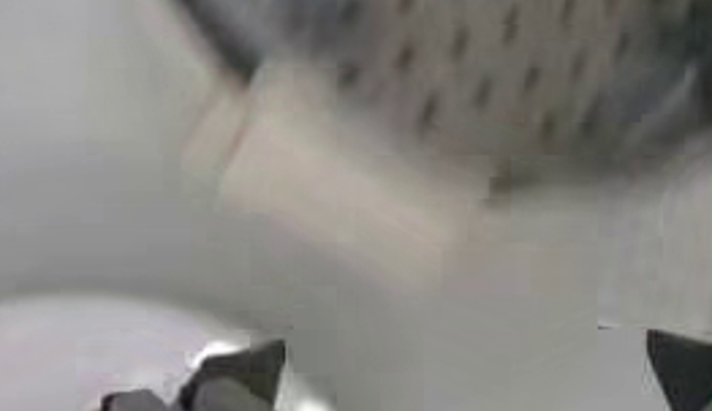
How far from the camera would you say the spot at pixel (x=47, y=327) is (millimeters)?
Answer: Approximately 422 millimeters.
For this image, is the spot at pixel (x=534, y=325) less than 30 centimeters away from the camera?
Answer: no
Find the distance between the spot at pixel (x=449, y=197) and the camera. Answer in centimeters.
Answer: Maybe 29 centimeters.
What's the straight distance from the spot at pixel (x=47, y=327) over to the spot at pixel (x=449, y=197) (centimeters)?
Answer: It comes to 22 centimeters.
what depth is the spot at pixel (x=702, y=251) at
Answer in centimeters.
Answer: Estimated at 57 centimeters.
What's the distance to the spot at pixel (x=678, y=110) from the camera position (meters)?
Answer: It's about 0.36 meters away.
